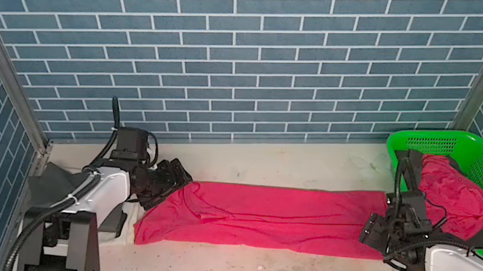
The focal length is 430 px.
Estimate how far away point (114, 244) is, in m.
1.002
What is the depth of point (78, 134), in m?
1.264
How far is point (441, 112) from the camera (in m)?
1.197
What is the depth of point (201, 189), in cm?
111.6
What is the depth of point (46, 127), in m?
1.240
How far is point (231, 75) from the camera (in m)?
1.096
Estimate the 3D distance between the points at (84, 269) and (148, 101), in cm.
68.9
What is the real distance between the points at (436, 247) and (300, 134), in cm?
67.1
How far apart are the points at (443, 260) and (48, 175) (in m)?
0.879
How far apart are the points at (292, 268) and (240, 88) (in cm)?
48.0
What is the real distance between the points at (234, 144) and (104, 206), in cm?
64.7
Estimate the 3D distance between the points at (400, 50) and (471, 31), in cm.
16.1
